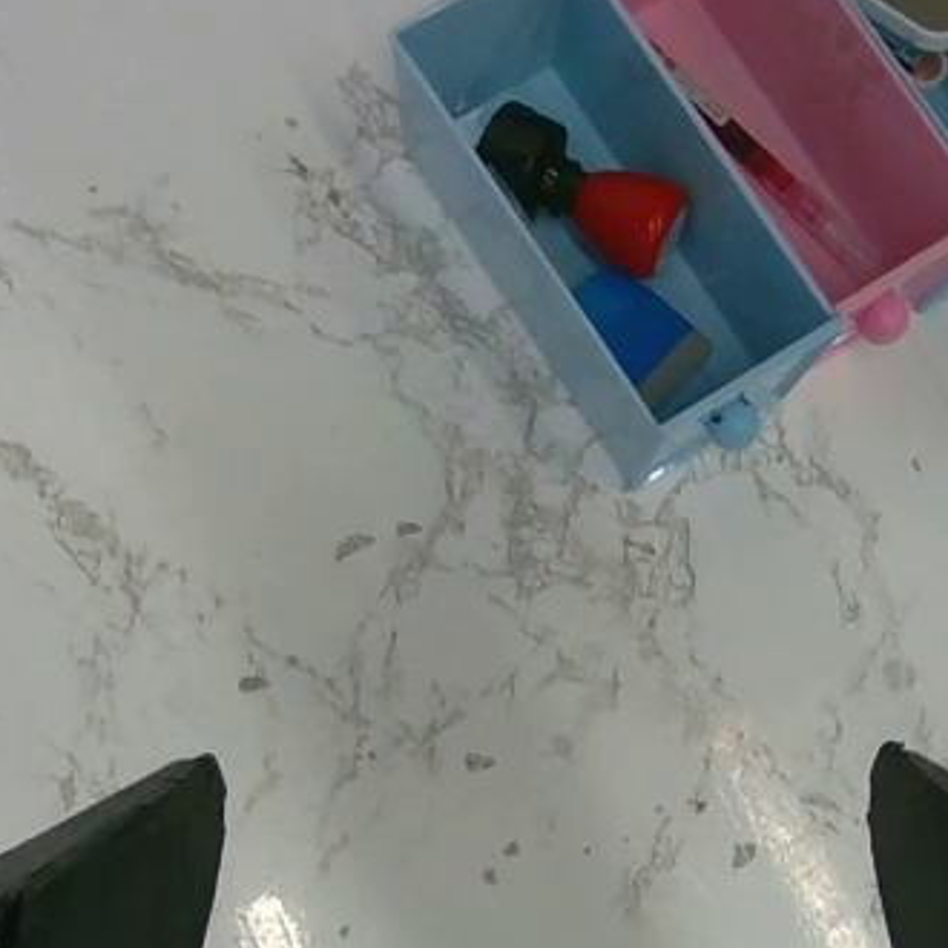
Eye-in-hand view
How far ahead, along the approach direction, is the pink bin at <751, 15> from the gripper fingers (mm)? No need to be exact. 387
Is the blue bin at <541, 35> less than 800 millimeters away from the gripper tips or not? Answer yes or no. Yes.
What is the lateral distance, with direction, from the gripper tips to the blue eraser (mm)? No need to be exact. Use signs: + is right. +40
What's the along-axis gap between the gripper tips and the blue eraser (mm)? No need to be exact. 264
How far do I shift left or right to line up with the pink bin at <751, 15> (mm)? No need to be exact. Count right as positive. +80
